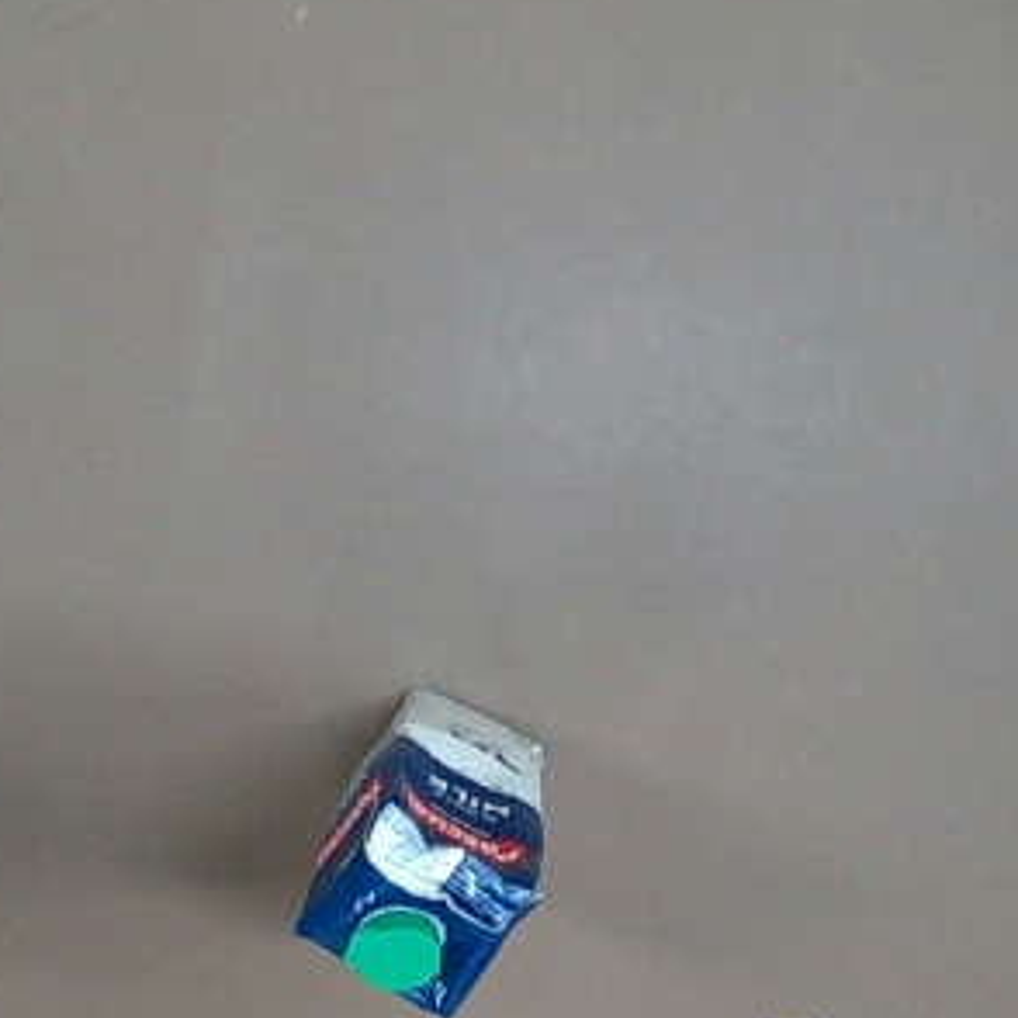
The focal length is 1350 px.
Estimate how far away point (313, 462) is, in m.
0.669
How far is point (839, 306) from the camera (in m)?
0.671
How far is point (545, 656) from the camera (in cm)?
67.8
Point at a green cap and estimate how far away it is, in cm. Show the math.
Pixel: (396, 947)
Endpoints: (357, 928), (437, 968)
Apparent size = √((437 - 357)² + (968 - 928)²) = 89 px
Real size ≈ 3.3 cm
Distance from the camera = focal length · real size / apparent size = 1350 · 3.3 / 89 = 50.1 cm
